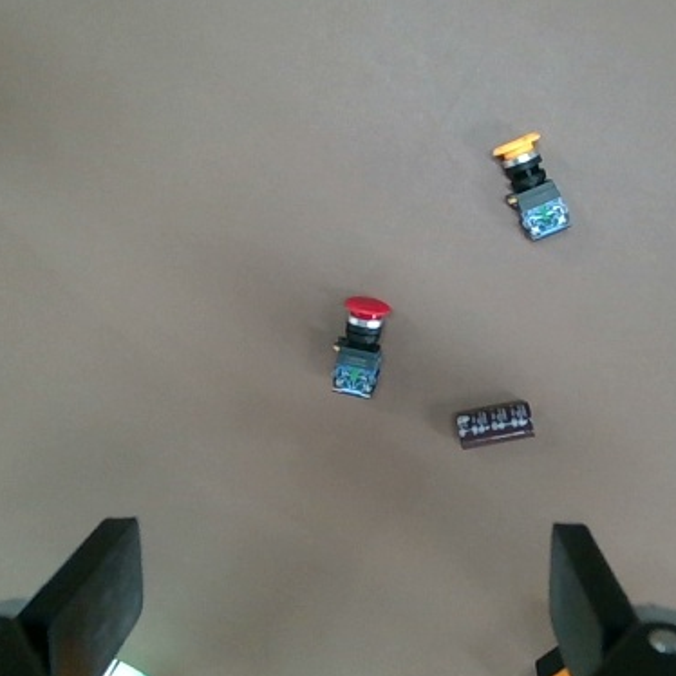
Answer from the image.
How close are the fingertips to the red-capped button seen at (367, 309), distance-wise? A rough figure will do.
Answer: 40 cm
